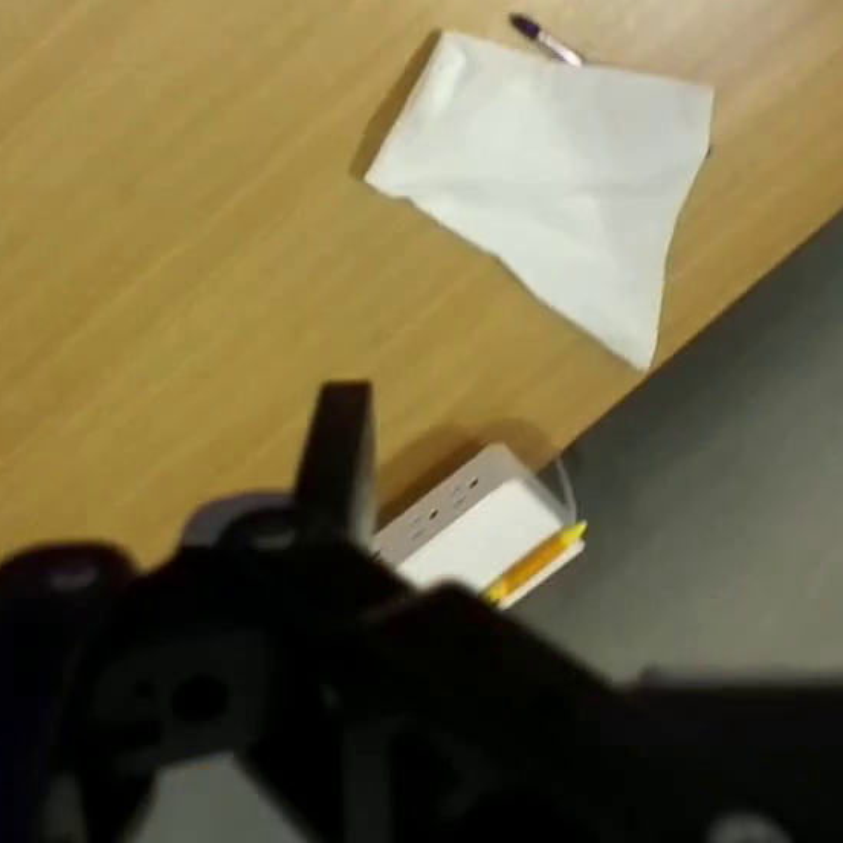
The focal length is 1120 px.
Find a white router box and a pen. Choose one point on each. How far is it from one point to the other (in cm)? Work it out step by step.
White router box: at (477, 524), depth ≈ 62.3 cm
Pen: at (524, 23), depth ≈ 62.0 cm
Gap across the image ≈ 27.9 cm
Depth gap = 62.3 - 62.0 = 0.3 cm
Straight-line distance = √(gap across the image² + depth gap²) = √(27.9² + 0.3²) = 27.9 cm
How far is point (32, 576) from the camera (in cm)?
10.5
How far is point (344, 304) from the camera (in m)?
0.658
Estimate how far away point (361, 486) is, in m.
0.135
